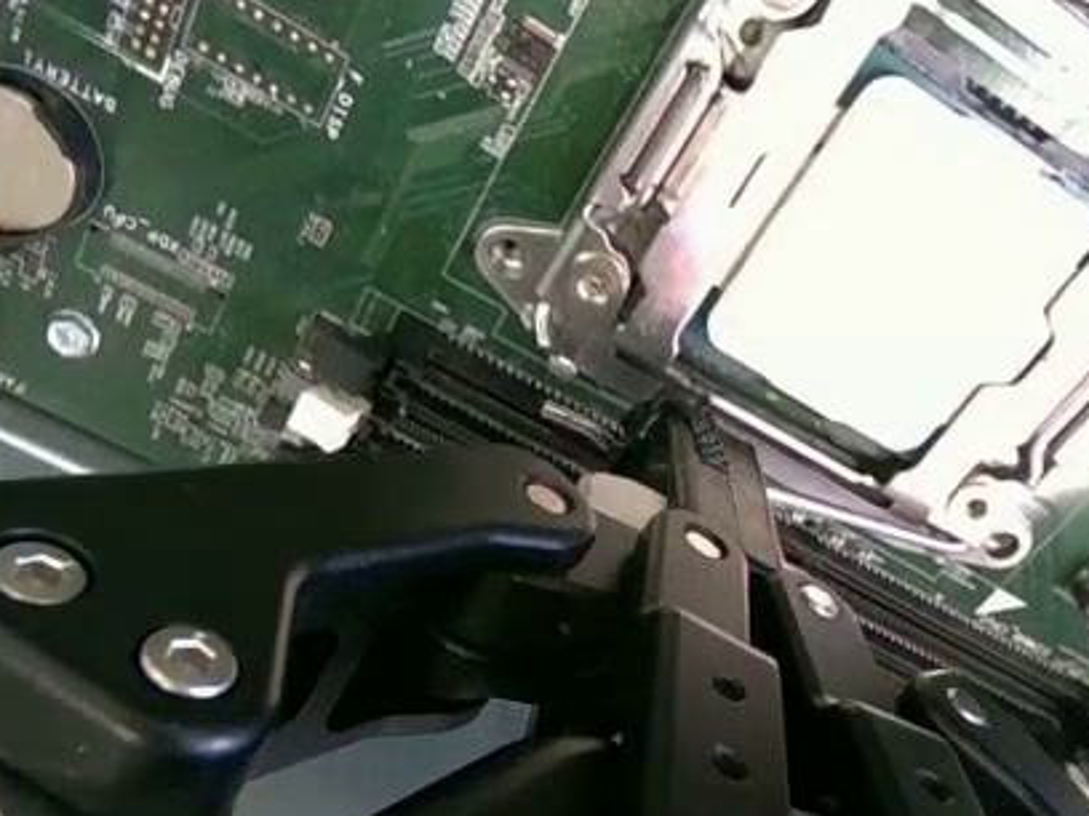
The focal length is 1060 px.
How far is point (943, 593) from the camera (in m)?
0.185
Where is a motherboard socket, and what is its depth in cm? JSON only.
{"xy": [567, 270], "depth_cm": 15.0}
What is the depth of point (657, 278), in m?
0.148
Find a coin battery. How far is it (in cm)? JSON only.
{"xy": [12, 148], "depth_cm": 14.3}
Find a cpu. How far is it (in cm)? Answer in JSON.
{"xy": [898, 270], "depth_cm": 14.5}
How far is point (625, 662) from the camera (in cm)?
10.0
